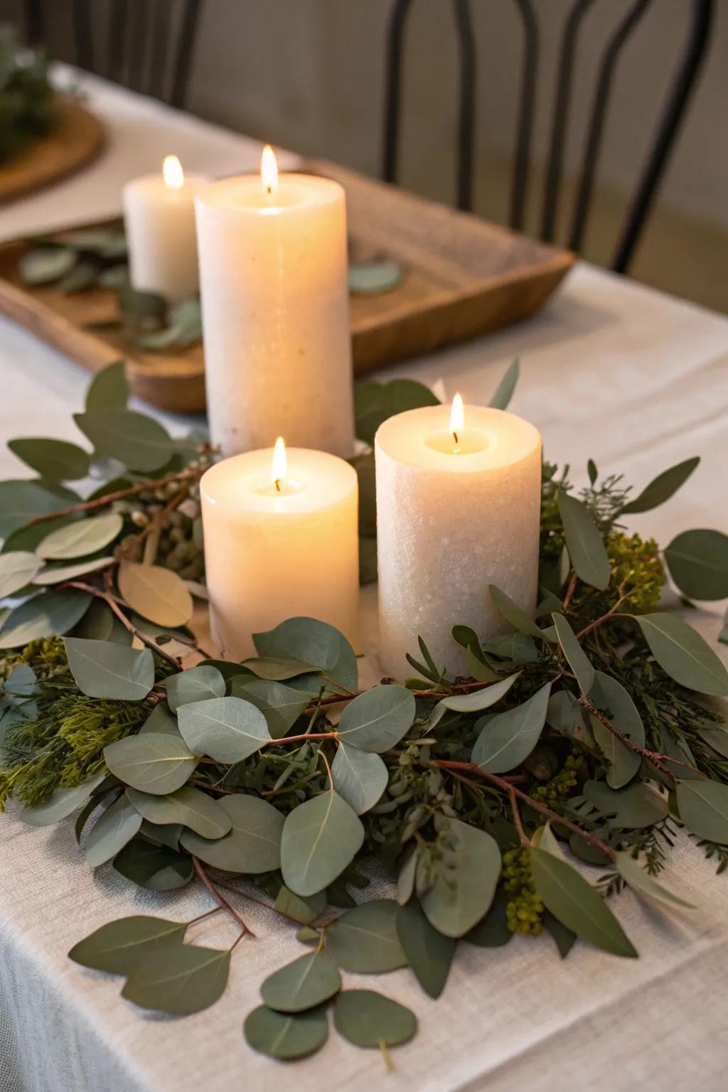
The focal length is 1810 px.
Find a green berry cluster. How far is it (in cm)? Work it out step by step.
Location: (521, 894)
Opposite edges: (513, 849), (528, 935)
Apparent span = √((528 − 513)² + (935 − 849)²) = 87 px
Actual span ≈ 3.6 cm
Depth = focal length × actual span / apparent span = 1810 × 3.6 / 87 = 74.9 cm
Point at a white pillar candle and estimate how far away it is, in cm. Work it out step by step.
Location: (275, 313)
Opposite edges: (266, 148), (293, 446)
Apparent span = √((293 − 266)² + (446 − 148)²) = 299 px
Actual span ≈ 16.4 cm
Depth = focal length × actual span / apparent span = 1810 × 16.4 / 299 = 99.3 cm
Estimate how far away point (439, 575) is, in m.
0.845
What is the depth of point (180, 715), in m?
0.805
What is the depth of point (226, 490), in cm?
89.1
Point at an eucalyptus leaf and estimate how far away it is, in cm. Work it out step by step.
Location: (126, 943)
Opposite edges: (70, 957), (187, 925)
Apparent span = √((187 − 70)² + (957 − 925)²) = 121 px
Actual span ≈ 5.0 cm
Depth = focal length × actual span / apparent span = 1810 × 5.0 / 121 = 74.8 cm
